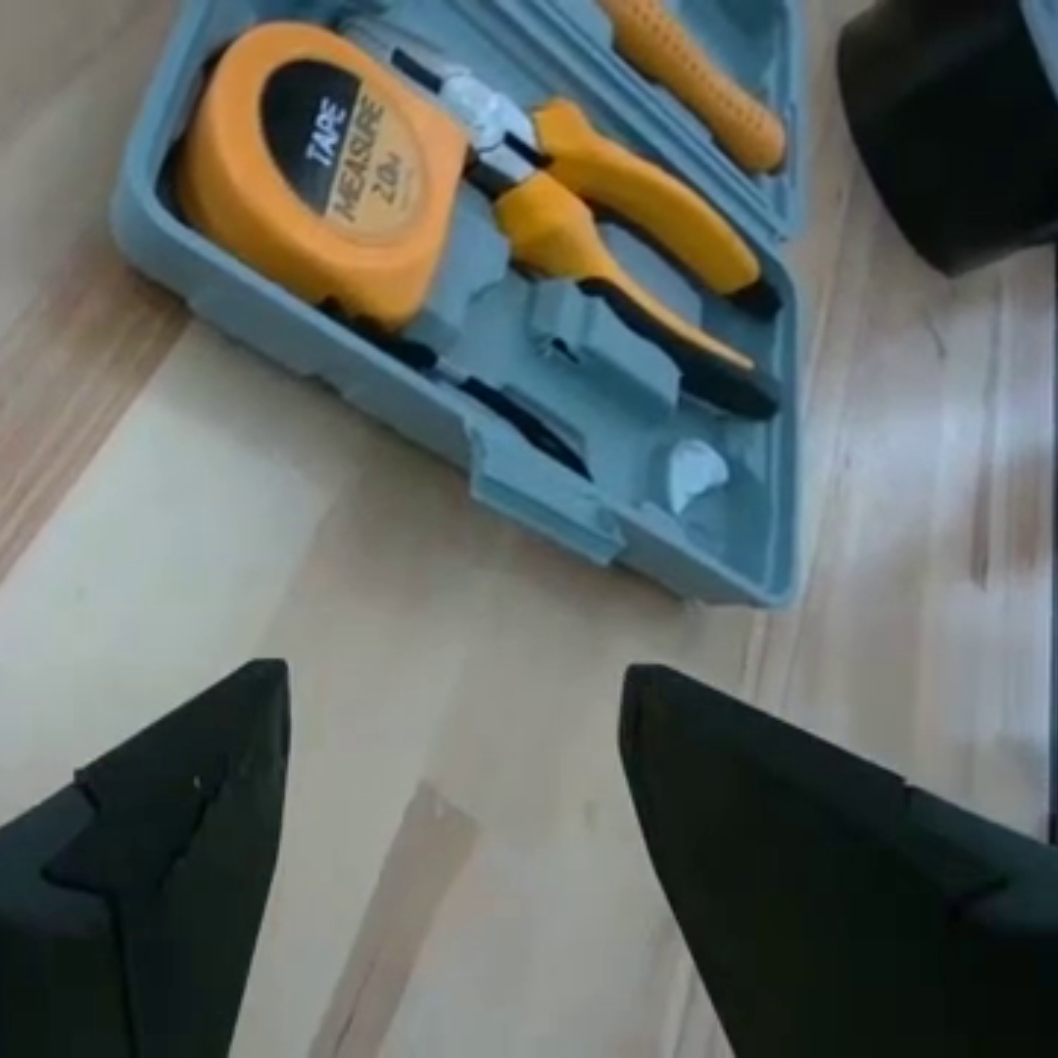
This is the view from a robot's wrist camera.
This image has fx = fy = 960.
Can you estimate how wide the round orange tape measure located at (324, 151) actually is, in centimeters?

Around 5.7 centimeters, I'd say.

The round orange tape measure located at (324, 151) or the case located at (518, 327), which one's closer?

It's the round orange tape measure.

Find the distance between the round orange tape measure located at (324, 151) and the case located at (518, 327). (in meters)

Around 0.073 meters.

